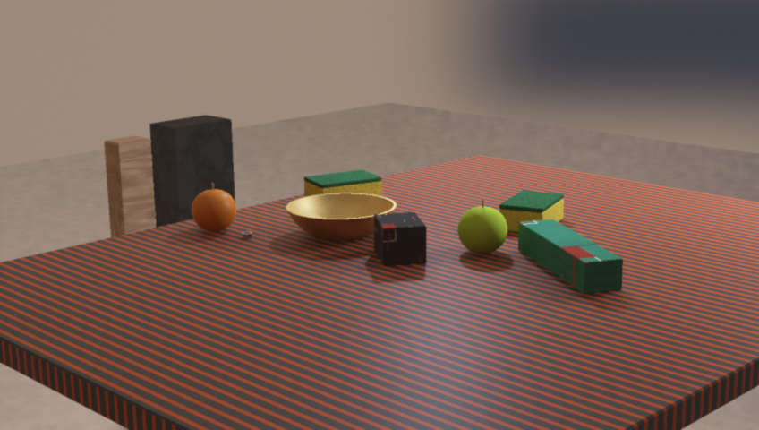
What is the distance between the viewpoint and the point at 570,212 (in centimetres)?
166.9

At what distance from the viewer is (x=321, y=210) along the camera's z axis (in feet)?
5.30

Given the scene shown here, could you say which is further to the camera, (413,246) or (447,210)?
(447,210)

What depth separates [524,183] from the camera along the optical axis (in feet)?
6.09

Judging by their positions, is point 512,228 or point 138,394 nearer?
point 138,394

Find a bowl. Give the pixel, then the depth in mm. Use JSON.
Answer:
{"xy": [339, 210], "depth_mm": 1621}

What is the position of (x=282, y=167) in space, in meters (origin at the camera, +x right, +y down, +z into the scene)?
(-0.488, -0.236, 5.918)

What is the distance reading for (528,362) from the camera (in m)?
1.11

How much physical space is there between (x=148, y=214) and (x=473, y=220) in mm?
1571

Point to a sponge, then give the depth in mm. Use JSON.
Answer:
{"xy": [532, 208], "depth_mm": 1552}

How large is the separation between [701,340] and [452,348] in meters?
0.25

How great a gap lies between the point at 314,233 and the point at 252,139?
5.24 m

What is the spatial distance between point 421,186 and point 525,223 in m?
0.40

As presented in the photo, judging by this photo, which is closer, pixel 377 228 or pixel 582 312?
pixel 582 312

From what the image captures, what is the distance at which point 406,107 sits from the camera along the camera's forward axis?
7.73 m

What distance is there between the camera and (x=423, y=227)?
1.42m

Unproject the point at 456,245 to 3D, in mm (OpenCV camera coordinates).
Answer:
(98, 40, 1509)

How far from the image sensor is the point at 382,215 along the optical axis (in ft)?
4.83

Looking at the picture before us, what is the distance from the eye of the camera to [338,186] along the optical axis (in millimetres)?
1733
